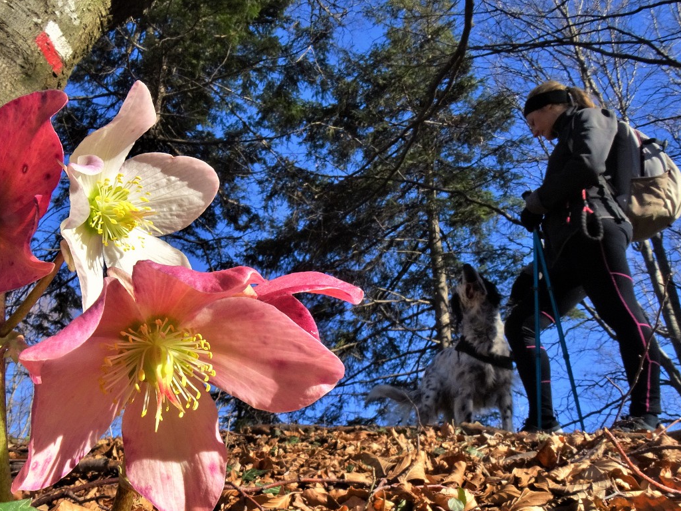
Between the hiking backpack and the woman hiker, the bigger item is the woman hiker.
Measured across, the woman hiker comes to 46 cm.
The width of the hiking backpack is 33 cm.
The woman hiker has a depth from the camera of 279 cm.
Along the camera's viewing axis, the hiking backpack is 306 cm out.
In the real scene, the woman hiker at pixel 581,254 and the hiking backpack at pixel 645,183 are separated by 62 cm, point to point.
